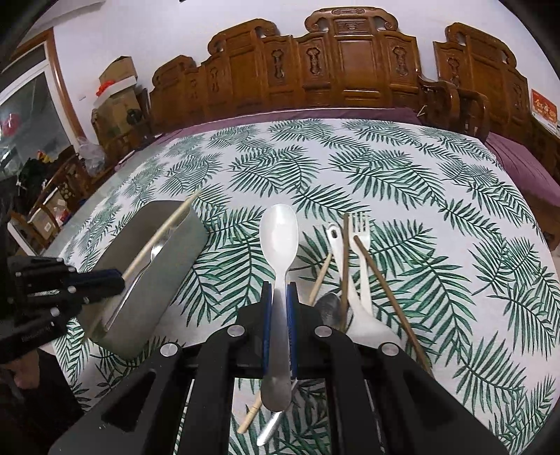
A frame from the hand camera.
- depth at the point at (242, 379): 0.152 metres
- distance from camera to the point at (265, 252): 0.162 metres
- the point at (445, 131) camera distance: 0.408 metres
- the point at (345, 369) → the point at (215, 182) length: 0.394 metres
